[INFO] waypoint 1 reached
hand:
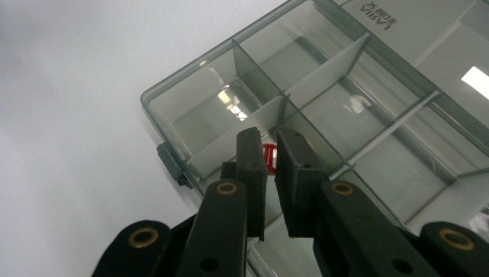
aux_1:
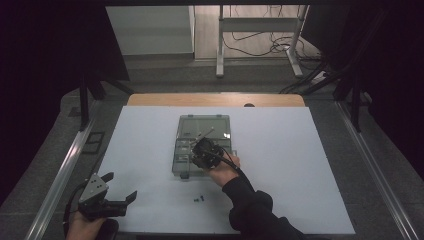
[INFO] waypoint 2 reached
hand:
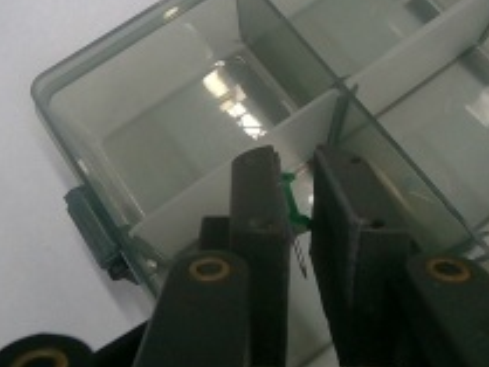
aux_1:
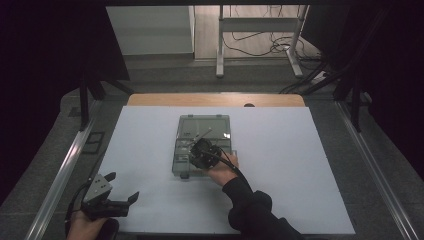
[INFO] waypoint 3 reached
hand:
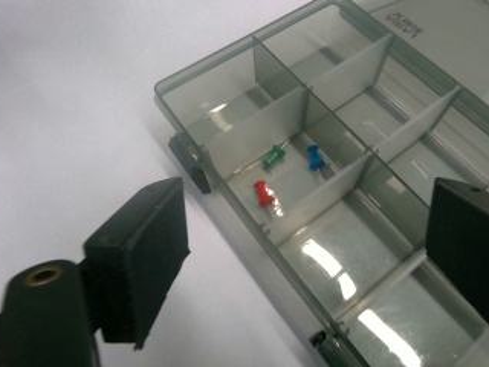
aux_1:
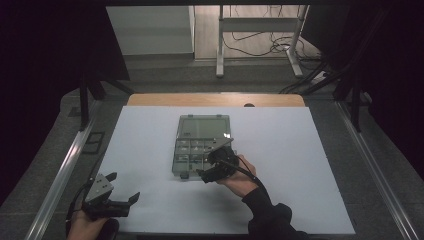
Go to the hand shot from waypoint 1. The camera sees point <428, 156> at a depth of sixteen centimetres.
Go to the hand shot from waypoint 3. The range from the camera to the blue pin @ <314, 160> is nineteen centimetres.
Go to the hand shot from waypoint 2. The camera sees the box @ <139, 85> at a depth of fifteen centimetres.
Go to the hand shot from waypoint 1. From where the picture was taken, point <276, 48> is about nineteen centimetres away.
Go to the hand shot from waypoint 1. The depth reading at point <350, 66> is seventeen centimetres.
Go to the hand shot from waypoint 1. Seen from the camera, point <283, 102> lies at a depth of fourteen centimetres.
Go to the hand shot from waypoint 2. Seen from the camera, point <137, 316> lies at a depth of fifteen centimetres.
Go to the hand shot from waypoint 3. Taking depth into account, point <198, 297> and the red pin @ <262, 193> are six centimetres apart.
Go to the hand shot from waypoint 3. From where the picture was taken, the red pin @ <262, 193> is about eighteen centimetres away.
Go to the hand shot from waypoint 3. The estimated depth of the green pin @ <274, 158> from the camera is nineteen centimetres.
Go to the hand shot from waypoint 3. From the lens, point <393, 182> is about fifteen centimetres away.
